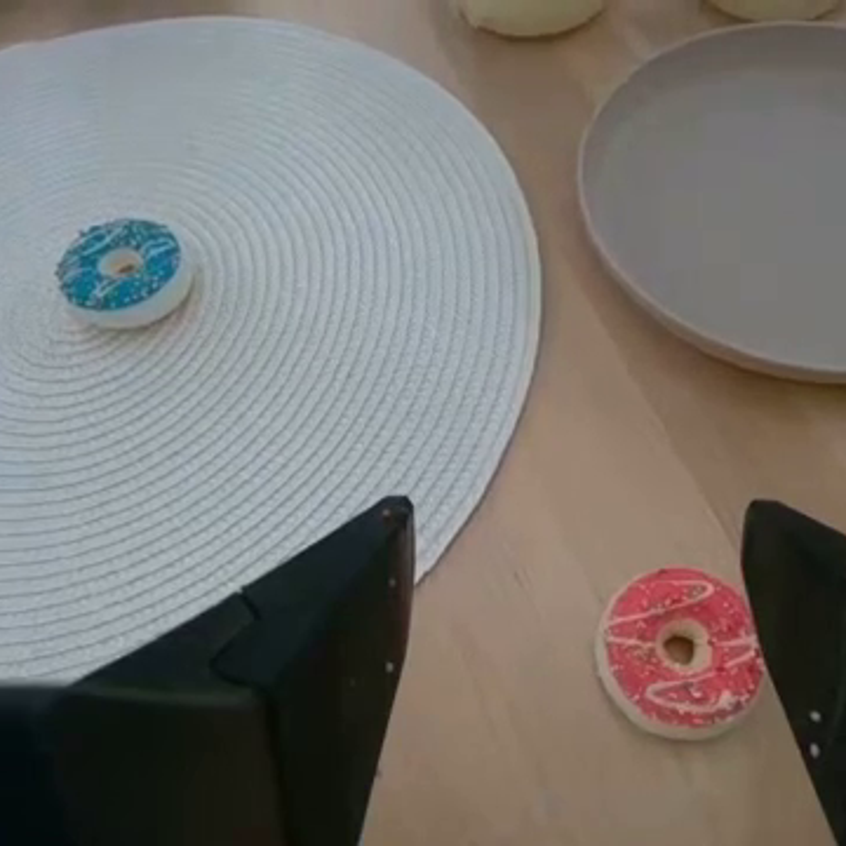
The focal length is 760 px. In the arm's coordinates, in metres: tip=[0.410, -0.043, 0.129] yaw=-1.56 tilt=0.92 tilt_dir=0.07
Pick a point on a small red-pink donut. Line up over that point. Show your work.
Small red-pink donut: at (682, 652)
Where the gripper would land: (585, 729)
Offset right in the image ≈ 0.030 m
Offset up in the image ≈ 0.020 m
Image right, in the arm's axes = (cos(yaw), sin(yaw)) = (cos(-1.56), sin(-1.56)) = (0.011, -1.000)
Image up, in the arm's axes = (-sin(yaw), cos(yaw)) = (1.000, 0.011)
Move = offset right × image right + offset up × image up = 0.030 × (0.011, -1.000) + 0.020 × (1.000, 0.011) = (0.020, -0.030) m
New position = tip + move = (0.410, -0.043) + (0.020, -0.030) = (0.430, -0.073) m
Length of the move = √(0.020² + (-0.030)²) = 0.036 m
Lined up before moving (within 0.02 m)? 0.036 ≥ 0.02, so no
